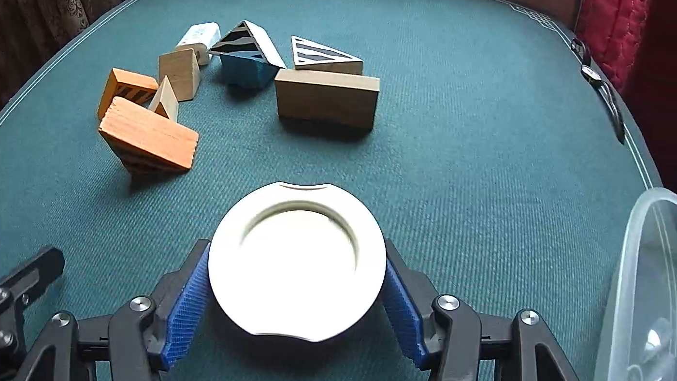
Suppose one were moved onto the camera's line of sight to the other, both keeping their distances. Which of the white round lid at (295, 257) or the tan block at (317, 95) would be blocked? The tan block
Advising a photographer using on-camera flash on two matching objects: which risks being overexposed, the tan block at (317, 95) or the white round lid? The white round lid
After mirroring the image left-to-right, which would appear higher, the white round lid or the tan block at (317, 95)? The tan block
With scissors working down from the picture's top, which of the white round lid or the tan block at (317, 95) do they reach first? The tan block
